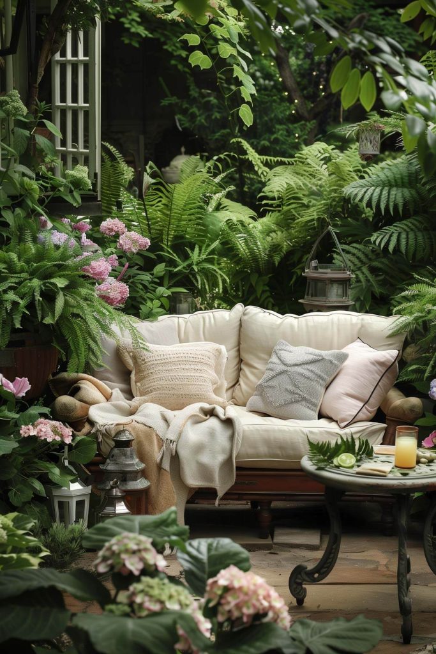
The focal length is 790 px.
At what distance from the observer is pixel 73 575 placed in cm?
126

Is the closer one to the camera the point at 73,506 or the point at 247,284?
the point at 73,506

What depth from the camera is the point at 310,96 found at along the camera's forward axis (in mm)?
8781

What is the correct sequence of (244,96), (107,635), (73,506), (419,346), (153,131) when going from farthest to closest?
(153,131) → (419,346) → (73,506) → (244,96) → (107,635)

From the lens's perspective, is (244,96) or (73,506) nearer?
(244,96)

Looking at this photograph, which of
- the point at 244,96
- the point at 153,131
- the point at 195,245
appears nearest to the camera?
the point at 244,96

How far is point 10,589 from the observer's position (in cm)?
117

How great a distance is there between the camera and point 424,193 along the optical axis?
4.39 m

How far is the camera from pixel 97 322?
11.1ft

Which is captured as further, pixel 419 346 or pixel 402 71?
pixel 419 346

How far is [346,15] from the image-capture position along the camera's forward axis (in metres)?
1.15

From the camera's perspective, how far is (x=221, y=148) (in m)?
8.40

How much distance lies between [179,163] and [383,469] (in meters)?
5.22

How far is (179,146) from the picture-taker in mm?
8398

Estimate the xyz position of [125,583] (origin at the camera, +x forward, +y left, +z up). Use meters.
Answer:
(1.20, 0.14, -0.39)

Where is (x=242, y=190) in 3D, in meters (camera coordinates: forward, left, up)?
(8.02, -0.25, 1.40)

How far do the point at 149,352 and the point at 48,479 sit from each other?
798 millimetres

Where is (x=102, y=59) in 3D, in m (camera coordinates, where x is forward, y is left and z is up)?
(8.10, 1.19, 2.76)

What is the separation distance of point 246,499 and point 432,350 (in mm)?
1111

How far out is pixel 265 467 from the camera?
3398 mm

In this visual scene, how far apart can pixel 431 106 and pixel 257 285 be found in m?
3.94

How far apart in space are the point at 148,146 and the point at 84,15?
183 inches

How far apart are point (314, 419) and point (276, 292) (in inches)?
69.4
